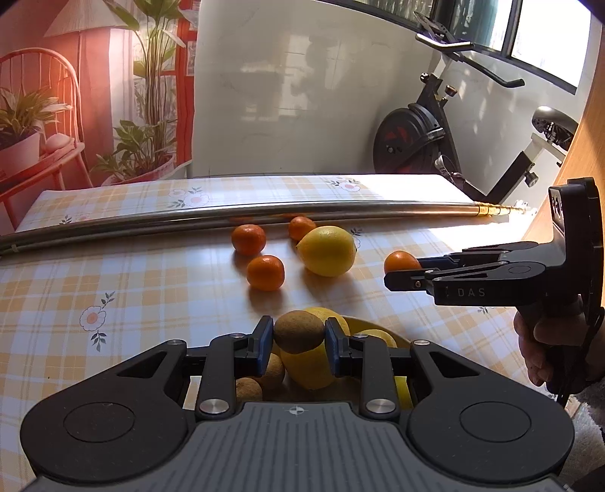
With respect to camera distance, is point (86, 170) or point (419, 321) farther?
point (86, 170)

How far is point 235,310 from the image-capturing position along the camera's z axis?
0.866ft

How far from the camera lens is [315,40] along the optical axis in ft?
3.50

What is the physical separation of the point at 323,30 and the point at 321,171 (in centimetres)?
82.1

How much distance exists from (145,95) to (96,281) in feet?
2.63

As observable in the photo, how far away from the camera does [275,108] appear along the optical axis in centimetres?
127.0

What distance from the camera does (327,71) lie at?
1202 millimetres

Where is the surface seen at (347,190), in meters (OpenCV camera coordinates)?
(0.088, -0.112, 0.481)

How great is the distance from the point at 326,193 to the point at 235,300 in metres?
0.27

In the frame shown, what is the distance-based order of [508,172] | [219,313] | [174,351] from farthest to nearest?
[508,172]
[219,313]
[174,351]

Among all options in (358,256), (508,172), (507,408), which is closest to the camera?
(507,408)

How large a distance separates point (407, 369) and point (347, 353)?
2.5 cm

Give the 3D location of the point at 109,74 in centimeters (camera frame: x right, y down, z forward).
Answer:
(-56.1, -54.0, 57.1)

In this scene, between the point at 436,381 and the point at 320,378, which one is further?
the point at 320,378

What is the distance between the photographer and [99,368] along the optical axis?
187mm

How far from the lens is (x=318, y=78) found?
122.0cm

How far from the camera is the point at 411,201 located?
43.1 centimetres

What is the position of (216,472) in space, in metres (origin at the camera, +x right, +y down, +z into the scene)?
(-0.015, 0.039, 0.038)

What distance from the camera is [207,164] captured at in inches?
53.26

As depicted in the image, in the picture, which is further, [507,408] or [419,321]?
[419,321]

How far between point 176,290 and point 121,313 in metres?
0.06

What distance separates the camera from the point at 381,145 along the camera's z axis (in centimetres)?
138.0

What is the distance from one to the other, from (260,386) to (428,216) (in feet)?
1.33
